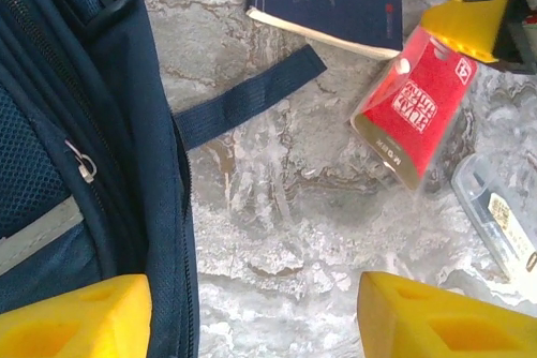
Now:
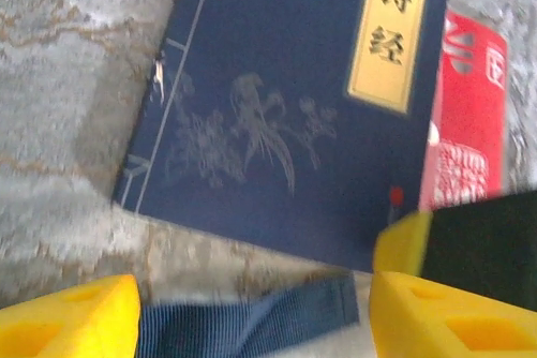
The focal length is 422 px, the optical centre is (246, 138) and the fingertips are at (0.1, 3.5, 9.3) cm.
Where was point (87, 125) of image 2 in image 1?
[204, 55]
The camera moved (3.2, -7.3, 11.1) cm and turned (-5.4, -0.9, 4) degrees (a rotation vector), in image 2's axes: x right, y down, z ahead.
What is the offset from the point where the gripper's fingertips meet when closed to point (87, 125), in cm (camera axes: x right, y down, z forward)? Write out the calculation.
In image 1: (204, 55)
Lens distortion: small
With the camera's turn undone = (204, 55) rotated by (5.4, 0.9, -4) degrees = (203, 16)
Parallax in x = 203 - 87 = 116 px
Pixels from centre = 203 - 246 = -43 px
Depth = (focal length * move right - pixels from centre * move ahead) / parallax = (422 * 3.2 - (-43) * 11.1) / 116 = (1350.4 - (-477.3)) / 116 = 1827.7 / 116 = 15.8 cm
Right of the camera = (x - centre x) * depth / focal length = (87 - 246) * 15.8 / 422 = -6.0 cm
Down from the camera = (y - centre y) * depth / focal length = (125 - 138) * 15.8 / 422 = -0.5 cm
From the fingertips = (right, down, depth) - fingertips = (-6.0, -0.5, 15.8) - (0.1, 3.5, 9.3) = (-6.1, -4.0, 6.5) cm
Would the fingertips close on that exact spot? no
